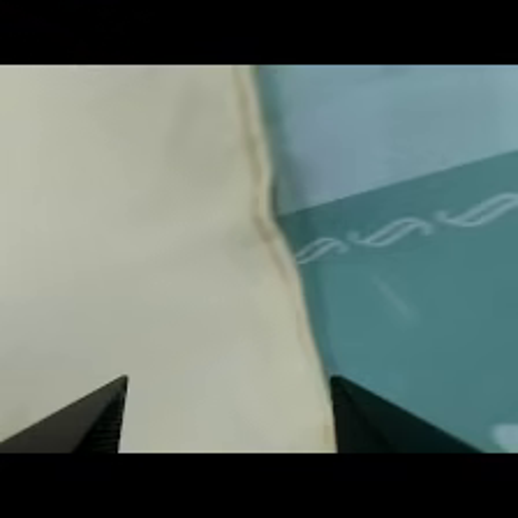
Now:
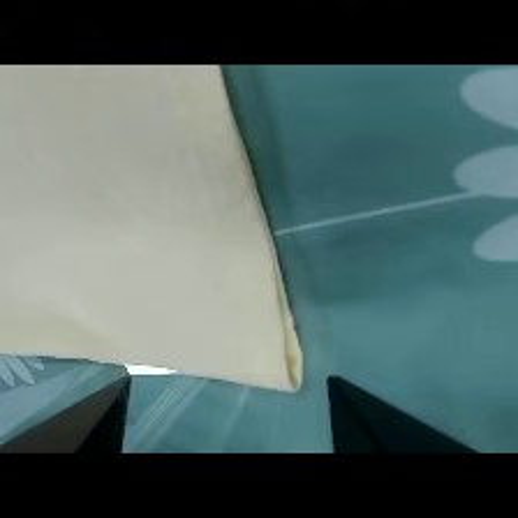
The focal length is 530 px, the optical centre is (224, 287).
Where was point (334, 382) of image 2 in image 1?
on the gripper
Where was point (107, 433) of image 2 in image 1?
on the gripper
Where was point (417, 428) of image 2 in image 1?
on the gripper
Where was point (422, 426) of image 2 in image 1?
on the gripper
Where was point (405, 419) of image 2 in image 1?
on the gripper
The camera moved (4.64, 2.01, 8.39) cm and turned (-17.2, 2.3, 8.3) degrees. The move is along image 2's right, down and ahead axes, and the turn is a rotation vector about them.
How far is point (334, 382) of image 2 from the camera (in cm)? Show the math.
In image 1: it moves with the camera, so can't triangulate
Estimated depth ≈ 18.9 cm
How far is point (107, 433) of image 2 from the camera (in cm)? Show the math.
In image 1: it moves with the camera, so can't triangulate
Estimated depth ≈ 16.7 cm
